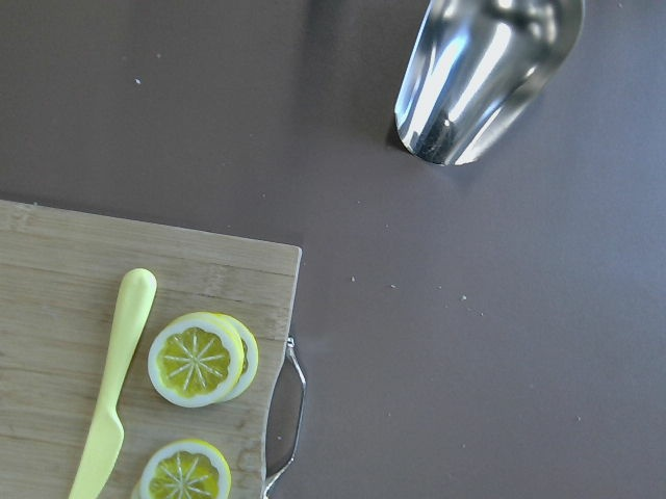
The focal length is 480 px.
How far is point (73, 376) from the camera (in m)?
0.316
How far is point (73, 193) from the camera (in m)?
0.334
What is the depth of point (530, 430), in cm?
34.6
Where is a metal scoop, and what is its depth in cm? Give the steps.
Location: (486, 54)
Edge pixels: (413, 49), (538, 91)
Apparent size = √((538 − 413)² + (91 − 49)²) = 132 px
Real size ≈ 8.9 cm
Depth = focal length × real size / apparent size = 480 × 8.9 / 132 = 32.4 cm
